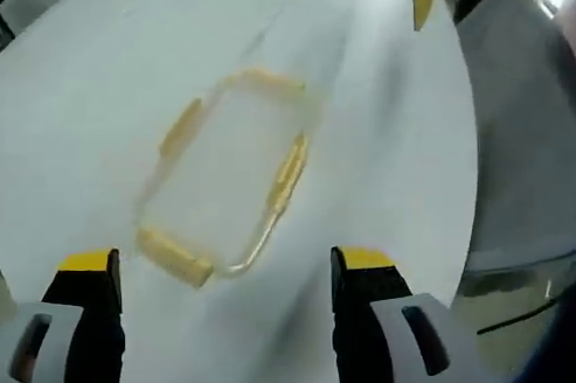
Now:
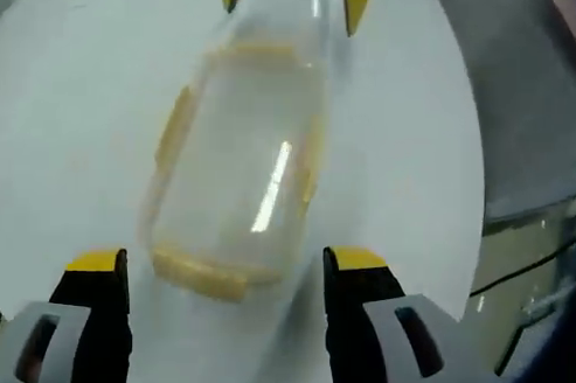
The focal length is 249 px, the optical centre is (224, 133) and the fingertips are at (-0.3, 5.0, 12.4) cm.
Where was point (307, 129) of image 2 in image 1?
[295, 151]
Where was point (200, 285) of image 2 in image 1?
[169, 262]
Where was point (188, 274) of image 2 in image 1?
[161, 250]
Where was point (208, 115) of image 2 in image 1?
[213, 126]
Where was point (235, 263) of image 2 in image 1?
[204, 250]
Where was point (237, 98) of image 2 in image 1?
[242, 117]
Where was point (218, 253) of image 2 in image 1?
[193, 239]
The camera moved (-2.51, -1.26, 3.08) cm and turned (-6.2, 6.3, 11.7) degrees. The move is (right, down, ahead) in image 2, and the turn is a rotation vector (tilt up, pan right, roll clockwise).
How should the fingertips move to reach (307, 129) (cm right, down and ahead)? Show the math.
Match in image 1: (295, 151)
Lens distortion: small
Without the rotation = (295, 151) rotated by (6.2, -6.3, -11.7) degrees = (266, 112)
Disparity in x = 266 - 307 = -41 px
Pixels from centre = 266 - 224 = 42 px
Depth = (focal length · move right - pixels from centre · move ahead) / disparity = (249 · (-2.51) - 42 · 3.08) / (-41) = (-624.99 - 129.36) / (-41) = -754.35 / (-41) = 18.4 cm
Right of the camera ≈ 6.4 cm
Down from the camera ≈ -0.4 cm
Offset = (right, down, depth) - fingertips = (6.4, -0.4, 18.4) - (-0.3, 5.0, 12.4) = (6.7, -5.4, 6.0) cm
Between the fingers? no
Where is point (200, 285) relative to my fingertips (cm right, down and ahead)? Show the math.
Match in image 1: (169, 262)
Lens distortion: too large to triangulate
Estimated depth ≈ 14.3 cm
Right of the camera ≈ -1.6 cm
Down from the camera ≈ 10.1 cm
Offset = (right, down, depth) - fingertips = (-1.6, 10.1, 14.3) - (-0.3, 5.0, 12.4) = (-1.3, 5.1, 1.9) cm
Between the fingers? no
